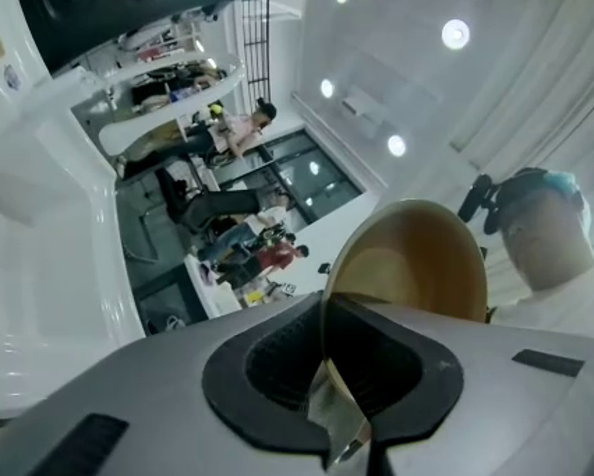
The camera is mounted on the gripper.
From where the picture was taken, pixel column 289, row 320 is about 9 centimeters away.
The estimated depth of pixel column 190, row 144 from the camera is 145 centimeters.
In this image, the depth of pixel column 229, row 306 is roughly 112 centimeters.
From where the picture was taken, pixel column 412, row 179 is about 186 centimeters away.
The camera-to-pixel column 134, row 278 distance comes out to 119 centimeters.
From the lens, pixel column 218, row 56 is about 24 centimeters away.
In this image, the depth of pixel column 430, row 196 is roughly 188 centimeters.
